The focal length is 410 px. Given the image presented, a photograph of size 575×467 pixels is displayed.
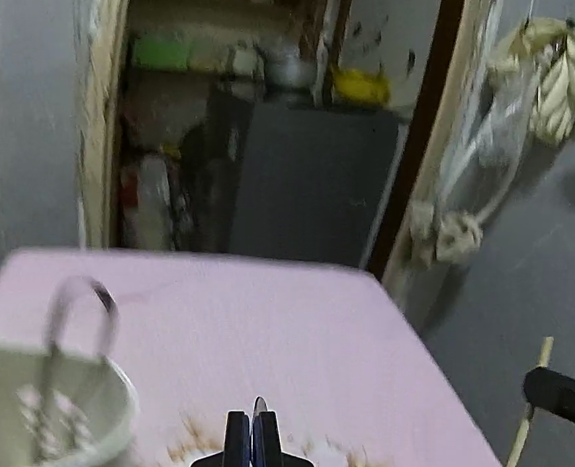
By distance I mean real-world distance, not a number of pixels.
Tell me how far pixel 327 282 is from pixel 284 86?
1.030 m

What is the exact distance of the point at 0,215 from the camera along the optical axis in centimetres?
61.5

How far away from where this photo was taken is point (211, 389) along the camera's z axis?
294mm

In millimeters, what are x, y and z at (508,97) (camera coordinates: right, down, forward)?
(427, -284, 682)

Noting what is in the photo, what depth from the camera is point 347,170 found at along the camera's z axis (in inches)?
48.41

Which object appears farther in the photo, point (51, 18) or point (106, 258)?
point (51, 18)

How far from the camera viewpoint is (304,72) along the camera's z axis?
1.340 m

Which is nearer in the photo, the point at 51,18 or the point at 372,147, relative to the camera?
the point at 51,18

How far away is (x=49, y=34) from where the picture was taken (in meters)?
0.526

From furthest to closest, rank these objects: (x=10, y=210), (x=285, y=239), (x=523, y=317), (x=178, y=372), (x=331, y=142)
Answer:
(x=285, y=239) → (x=331, y=142) → (x=523, y=317) → (x=10, y=210) → (x=178, y=372)

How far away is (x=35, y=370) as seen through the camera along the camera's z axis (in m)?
0.140

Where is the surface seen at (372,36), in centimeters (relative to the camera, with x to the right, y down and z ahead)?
(33.2, -76.4, 141.2)

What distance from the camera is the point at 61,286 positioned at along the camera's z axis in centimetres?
35.7

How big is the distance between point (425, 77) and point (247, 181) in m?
0.553

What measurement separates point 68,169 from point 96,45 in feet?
0.728

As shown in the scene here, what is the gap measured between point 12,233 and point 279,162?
717mm

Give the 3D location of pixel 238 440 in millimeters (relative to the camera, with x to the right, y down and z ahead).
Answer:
(-12, 54, 96)

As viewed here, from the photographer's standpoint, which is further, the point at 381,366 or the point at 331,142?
the point at 331,142

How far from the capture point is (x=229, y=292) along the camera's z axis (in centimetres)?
42.2

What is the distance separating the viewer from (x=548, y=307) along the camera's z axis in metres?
0.681

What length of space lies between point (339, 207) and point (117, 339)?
1031mm

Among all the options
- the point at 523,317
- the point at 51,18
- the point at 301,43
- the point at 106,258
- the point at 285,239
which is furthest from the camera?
the point at 301,43

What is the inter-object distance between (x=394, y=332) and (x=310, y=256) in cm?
89.3
